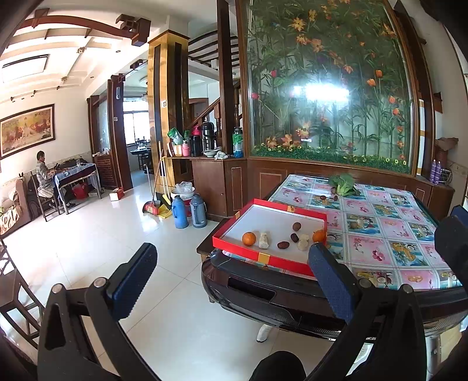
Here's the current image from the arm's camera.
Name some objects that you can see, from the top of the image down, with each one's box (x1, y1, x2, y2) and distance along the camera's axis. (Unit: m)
1. black thermos: [202, 122, 216, 152]; 1.998 m
2. black thermos: [189, 135, 203, 157]; 1.852 m
3. wooden chair: [135, 140, 147, 170]; 4.486 m
4. broom: [158, 141, 171, 208]; 2.288 m
5. green leafy vegetable: [328, 174, 359, 196]; 0.690 m
6. blue thermos: [190, 193, 207, 228]; 1.859 m
7. blue thermos: [172, 195, 189, 229]; 1.900 m
8. orange fruit: [312, 229, 326, 242]; 0.406 m
9. orange fruit: [242, 232, 256, 246]; 0.415 m
10. white candy: [259, 233, 269, 249]; 0.401 m
11. white candy: [297, 239, 309, 251]; 0.391 m
12. brown date: [277, 241, 290, 249]; 0.402 m

